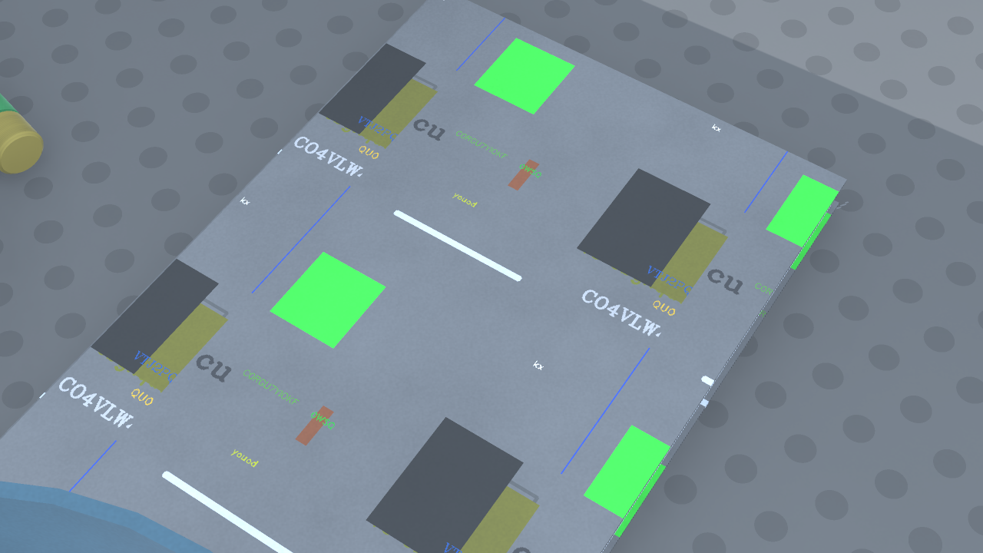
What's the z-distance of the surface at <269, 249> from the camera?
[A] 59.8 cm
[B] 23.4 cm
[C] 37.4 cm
[C] 37.4 cm
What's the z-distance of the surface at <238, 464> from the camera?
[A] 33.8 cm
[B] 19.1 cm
[A] 33.8 cm
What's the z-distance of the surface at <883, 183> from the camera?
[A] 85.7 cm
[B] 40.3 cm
[B] 40.3 cm
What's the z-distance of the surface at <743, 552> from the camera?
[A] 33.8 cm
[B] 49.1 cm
[A] 33.8 cm
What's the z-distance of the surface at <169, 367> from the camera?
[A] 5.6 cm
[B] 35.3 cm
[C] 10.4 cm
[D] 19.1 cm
[B] 35.3 cm
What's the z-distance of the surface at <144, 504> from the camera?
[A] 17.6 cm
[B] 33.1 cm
[B] 33.1 cm
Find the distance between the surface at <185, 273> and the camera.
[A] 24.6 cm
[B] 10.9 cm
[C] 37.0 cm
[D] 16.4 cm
[C] 37.0 cm
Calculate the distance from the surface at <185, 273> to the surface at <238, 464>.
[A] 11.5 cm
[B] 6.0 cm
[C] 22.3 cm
[B] 6.0 cm
